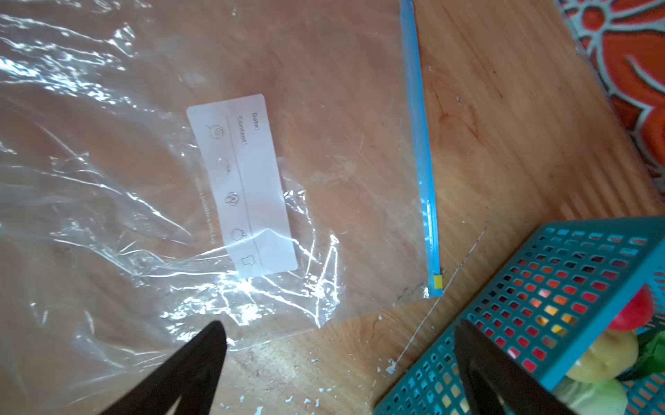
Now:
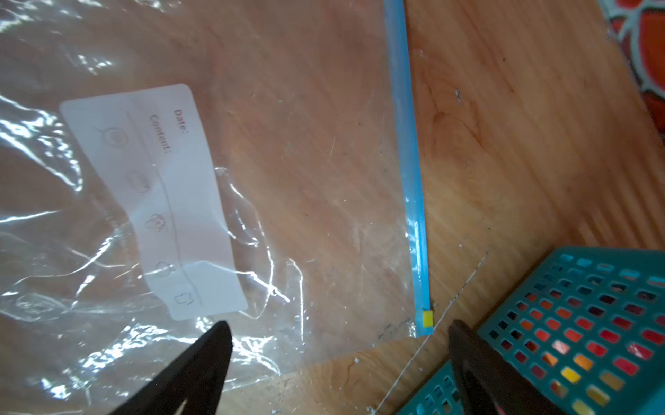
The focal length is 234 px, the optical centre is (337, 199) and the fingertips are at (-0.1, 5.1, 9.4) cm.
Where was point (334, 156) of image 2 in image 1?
[363, 149]
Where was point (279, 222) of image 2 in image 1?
[321, 201]
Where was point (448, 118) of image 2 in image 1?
[451, 118]
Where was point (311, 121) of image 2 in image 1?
[346, 121]
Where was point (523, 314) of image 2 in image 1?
[516, 275]
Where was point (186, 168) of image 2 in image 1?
[257, 156]
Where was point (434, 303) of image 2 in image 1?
[443, 270]
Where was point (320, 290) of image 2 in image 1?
[351, 257]
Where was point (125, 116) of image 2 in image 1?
[224, 117]
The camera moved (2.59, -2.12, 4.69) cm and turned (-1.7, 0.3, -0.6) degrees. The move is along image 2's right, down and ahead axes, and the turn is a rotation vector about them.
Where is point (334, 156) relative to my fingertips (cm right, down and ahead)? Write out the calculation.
In image 1: (363, 149)
Lens distortion: small
Corrected for the turn = (363, 149) rotated by (1.7, -0.3, 0.6) degrees = (362, 142)
Parallax in x = 362 - 334 = 28 px
Pixels from centre = 362 - 337 = 25 px
Depth = (focal length · move right - pixels from centre · move ahead) / parallax = (234 · 2.59 - 25 · 4.69) / 28 = (606.06 - 117.25) / 28 = 488.81 / 28 = 17.5 cm
Right of the camera ≈ -0.2 cm
Down from the camera ≈ -3.0 cm
Offset = (right, down, depth) - fingertips = (-0.2, -3.0, 17.5) - (-0.1, 5.1, 9.4) = (-0.1, -8.1, 8.1) cm
Would the fingertips close on that exact spot? no
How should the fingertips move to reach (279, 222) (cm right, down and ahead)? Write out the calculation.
In image 1: (321, 201)
Lens distortion: small
Corrected for the turn = (321, 201) rotated by (1.7, -0.3, 0.6) degrees = (320, 194)
Parallax in x = 320 - 279 = 41 px
Pixels from centre = 320 - 337 = -17 px
Depth = (focal length · move right - pixels from centre · move ahead) / parallax = (234 · 2.59 - (-17) · 4.69) / 41 = (606.06 - (-79.73)) / 41 = 685.79 / 41 = 16.7 cm
Right of the camera = (x - centre x) · depth / focal length = (279 - 337) · 16.7 / 234 = -4.1 cm
Down from the camera = (y - centre y) · depth / focal length = (222 - 199) · 16.7 / 234 = 1.6 cm
Offset = (right, down, depth) - fingertips = (-4.1, 1.6, 16.7) - (-0.1, 5.1, 9.4) = (-4.0, -3.5, 7.3) cm
Would the fingertips close on that exact spot? no
